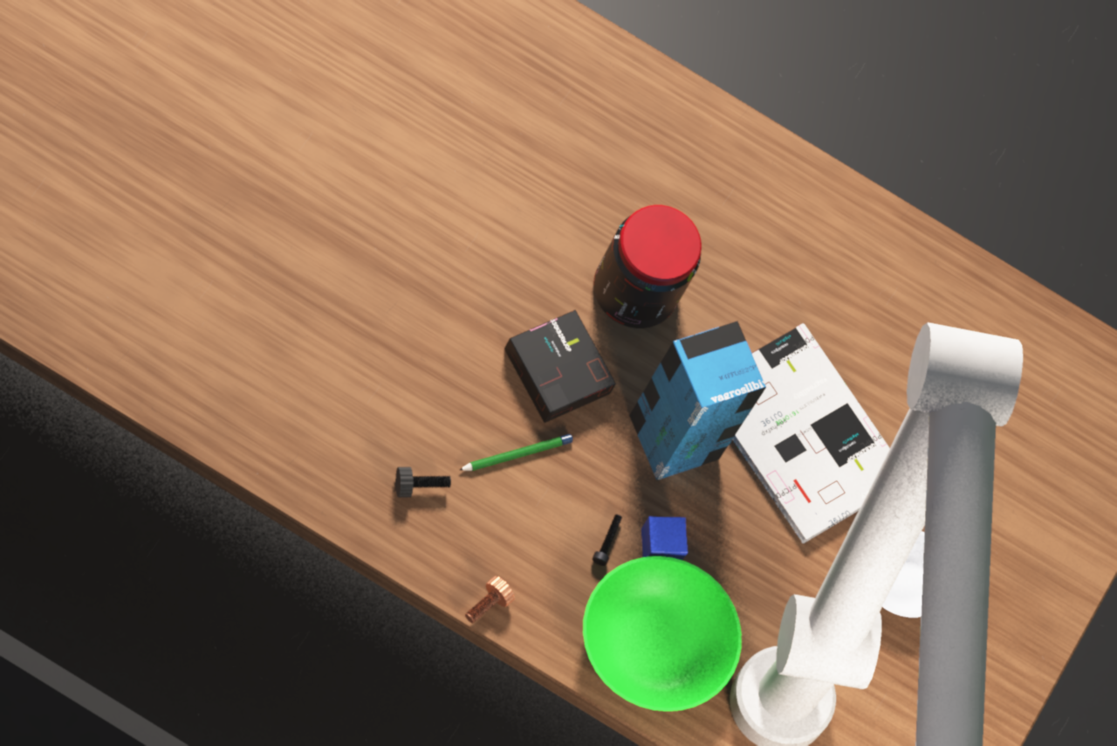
Can you estimate how far the bowl seen at (x=662, y=633) is from the box seen at (x=697, y=400)? Reply in plain English.
=> 0.25 m
Find the distance between the bolt seen at (x=494, y=597) and the camera. Reply in plain English.
=> I'd estimate 4.49 m.
Where along the depth axis is pixel (x=429, y=477), counting from the camera? Reply in plain English.
=> 4.52 m.
How far is the box seen at (x=697, y=400) from me, looking through this camera? Reply in plain English.
=> About 4.41 m from the camera.
Can you tell how far the bowl seen at (x=662, y=633) is from the camera? Reply in plain English.
=> 4.52 m or so.
Is it more than 9.2 m from the camera to the pen seen at (x=518, y=452)? Return a boolean.
=> false
